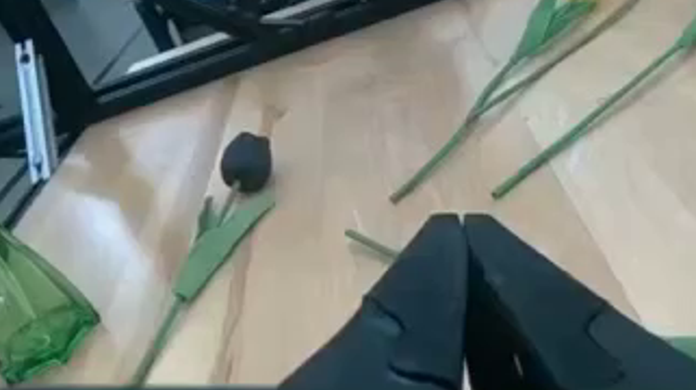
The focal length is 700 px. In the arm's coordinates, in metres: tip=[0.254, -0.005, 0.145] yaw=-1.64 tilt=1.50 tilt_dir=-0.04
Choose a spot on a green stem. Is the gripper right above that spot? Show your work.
Green stem: pixel (582, 126)
Where the gripper would land: below the image
Offset right in the image ≈ 0.053 m
Offset up in the image ≈ 0.297 m
Image right, in the arm's axes = (cos(yaw), sin(yaw)) = (cos(-1.64), sin(-1.64)) = (-0.069, -0.998)
Image up, in the arm's axes = (-sin(yaw), cos(yaw)) = (0.998, -0.069)
Move = offset right × image right + offset up × image up = 0.053 × (-0.069, -0.998) + 0.297 × (0.998, -0.069) = (0.293, -0.073) m
Goal = tip + move = (0.254, -0.005) + (0.293, -0.073) = (0.547, -0.078) m
Distance to move = √(0.293² + (-0.073)²) = 0.302 m
Lined up (within 0.02 m)? 0.302 ≥ 0.02, so no
